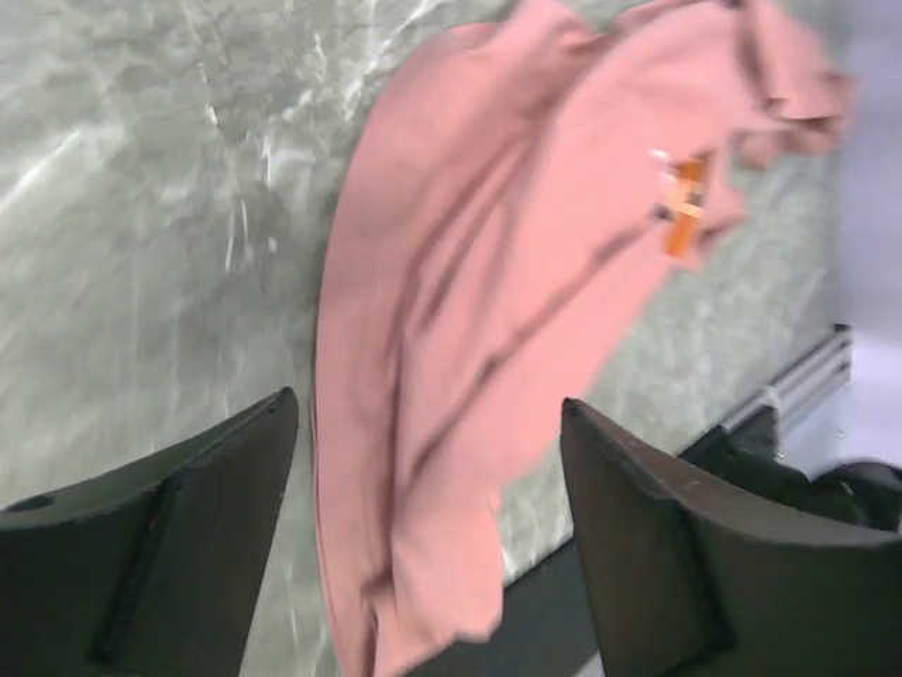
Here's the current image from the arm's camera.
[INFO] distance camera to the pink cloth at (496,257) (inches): 11.5
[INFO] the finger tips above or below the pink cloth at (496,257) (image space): below
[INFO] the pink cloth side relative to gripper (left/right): right
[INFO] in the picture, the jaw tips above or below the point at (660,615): above
